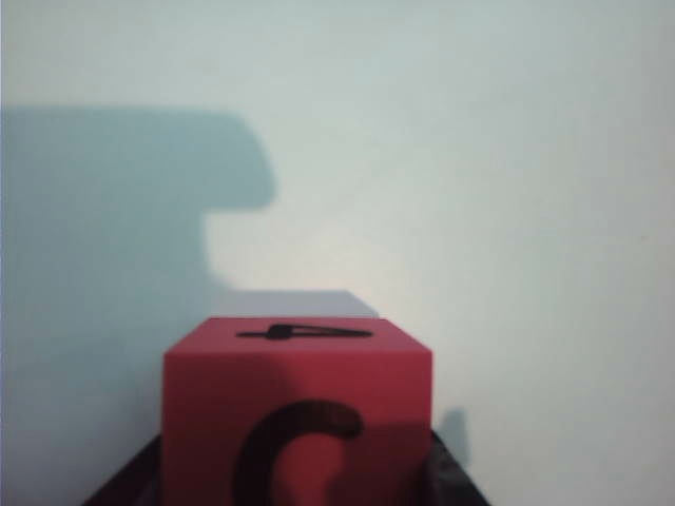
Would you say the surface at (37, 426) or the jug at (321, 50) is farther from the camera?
Not in view.
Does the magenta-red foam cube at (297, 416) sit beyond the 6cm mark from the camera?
Yes.
